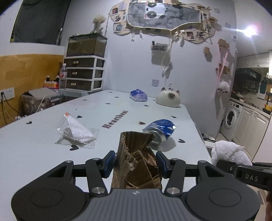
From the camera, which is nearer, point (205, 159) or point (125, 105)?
point (205, 159)

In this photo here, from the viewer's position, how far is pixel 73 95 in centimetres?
87.5

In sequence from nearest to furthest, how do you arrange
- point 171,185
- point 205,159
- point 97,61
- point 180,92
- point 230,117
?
point 171,185, point 205,159, point 97,61, point 180,92, point 230,117

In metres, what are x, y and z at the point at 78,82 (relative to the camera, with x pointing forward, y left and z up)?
(0.916, 0.467, 0.341)

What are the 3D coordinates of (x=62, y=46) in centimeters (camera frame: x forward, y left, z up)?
(103.1, 80.4, 84.8)

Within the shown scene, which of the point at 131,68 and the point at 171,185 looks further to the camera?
the point at 131,68

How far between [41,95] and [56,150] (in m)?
0.698

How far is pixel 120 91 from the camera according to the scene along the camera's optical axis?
1103 mm

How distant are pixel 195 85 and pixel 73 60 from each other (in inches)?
40.21

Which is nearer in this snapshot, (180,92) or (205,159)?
(205,159)

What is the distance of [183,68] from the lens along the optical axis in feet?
2.960

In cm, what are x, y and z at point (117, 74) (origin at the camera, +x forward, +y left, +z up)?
(105.6, 16.0, 43.8)

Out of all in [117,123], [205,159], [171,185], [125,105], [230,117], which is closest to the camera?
[171,185]

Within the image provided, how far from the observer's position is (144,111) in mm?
651

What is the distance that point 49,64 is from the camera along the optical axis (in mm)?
945

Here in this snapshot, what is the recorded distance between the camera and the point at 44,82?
0.945m

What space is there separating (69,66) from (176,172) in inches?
43.68

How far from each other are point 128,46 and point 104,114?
75.1 centimetres

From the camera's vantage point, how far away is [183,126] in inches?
21.28

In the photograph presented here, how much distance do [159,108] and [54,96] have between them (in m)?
0.737

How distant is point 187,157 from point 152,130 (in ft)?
0.415

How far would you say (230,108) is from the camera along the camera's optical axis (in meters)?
2.324

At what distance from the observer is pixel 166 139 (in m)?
0.333
